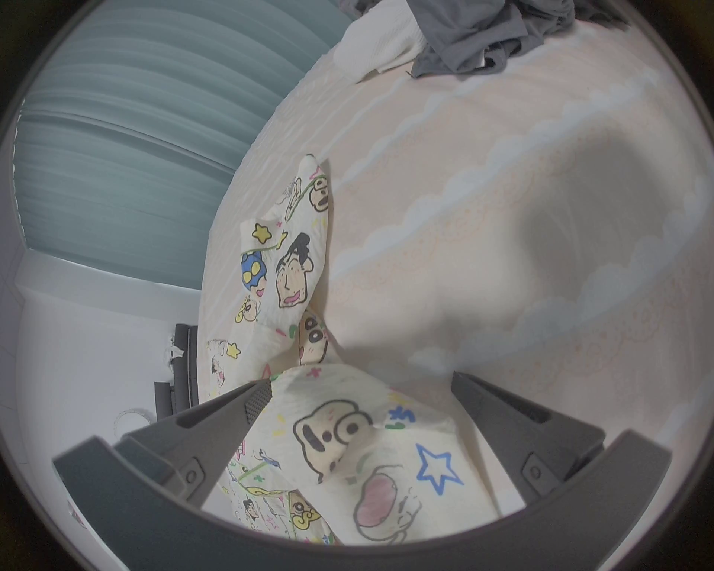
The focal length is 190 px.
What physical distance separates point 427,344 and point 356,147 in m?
0.174

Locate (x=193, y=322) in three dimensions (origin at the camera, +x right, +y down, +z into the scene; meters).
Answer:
(-1.859, 0.417, 1.763)

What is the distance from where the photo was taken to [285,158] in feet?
0.960

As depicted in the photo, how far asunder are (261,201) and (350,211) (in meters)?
0.273

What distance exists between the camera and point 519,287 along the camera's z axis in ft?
0.209

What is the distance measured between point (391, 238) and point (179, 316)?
8.402ft

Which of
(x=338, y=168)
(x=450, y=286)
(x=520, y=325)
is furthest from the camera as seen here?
(x=338, y=168)

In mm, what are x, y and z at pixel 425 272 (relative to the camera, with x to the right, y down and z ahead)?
(35, -7, 94)

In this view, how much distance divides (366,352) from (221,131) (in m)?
1.447

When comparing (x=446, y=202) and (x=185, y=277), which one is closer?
(x=446, y=202)

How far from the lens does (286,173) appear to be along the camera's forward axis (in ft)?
0.873

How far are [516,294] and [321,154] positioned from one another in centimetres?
23.4

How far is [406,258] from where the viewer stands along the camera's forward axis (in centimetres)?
10.3

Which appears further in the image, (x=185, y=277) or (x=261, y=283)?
(x=185, y=277)

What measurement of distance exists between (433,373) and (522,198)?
9.1cm

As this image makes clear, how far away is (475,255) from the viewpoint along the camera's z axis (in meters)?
0.078

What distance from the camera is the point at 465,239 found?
0.271ft

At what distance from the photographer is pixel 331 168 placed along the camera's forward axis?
0.174 metres

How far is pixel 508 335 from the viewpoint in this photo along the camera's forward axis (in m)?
0.063

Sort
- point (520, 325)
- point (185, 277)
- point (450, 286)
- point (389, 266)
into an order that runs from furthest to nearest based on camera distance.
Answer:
point (185, 277) → point (389, 266) → point (450, 286) → point (520, 325)

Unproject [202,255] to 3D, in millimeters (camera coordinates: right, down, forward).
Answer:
(-1571, -304, 1623)

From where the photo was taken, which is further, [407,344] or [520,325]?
[407,344]

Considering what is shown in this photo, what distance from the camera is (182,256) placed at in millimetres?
1520
